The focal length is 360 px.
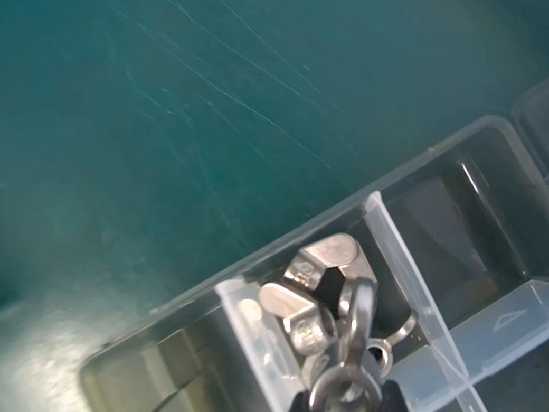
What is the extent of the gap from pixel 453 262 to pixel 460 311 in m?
0.023

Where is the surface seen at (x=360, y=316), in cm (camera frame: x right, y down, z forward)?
(2.2, 2.6, 8.6)

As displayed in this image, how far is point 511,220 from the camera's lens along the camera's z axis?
166 mm

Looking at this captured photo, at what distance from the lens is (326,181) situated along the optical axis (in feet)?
0.632

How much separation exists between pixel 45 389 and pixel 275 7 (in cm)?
22.8

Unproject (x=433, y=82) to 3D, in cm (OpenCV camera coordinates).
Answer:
(9.1, -6.5, 19.3)

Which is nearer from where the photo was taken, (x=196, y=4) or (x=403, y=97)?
(x=403, y=97)

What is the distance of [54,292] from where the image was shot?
205 millimetres

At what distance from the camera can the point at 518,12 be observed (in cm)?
19.2

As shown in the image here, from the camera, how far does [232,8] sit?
8.54 inches

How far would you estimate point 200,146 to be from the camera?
8.12 inches

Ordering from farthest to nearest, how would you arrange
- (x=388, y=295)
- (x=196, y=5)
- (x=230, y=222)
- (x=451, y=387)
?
(x=196, y=5) → (x=230, y=222) → (x=388, y=295) → (x=451, y=387)

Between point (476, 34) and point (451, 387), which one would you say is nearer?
point (451, 387)

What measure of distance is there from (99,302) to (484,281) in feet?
0.659

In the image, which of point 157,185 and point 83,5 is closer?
point 157,185

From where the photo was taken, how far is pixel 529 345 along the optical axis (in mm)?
114

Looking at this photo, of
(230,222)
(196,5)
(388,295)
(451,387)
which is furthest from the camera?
(196,5)

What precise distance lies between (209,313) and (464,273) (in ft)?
0.438

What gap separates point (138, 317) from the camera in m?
0.196

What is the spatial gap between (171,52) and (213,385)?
0.565ft

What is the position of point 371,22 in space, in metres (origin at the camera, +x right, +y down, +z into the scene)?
(0.057, -0.099, 0.204)

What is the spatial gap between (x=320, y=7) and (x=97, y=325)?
204 millimetres

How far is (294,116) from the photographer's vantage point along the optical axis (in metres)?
0.201
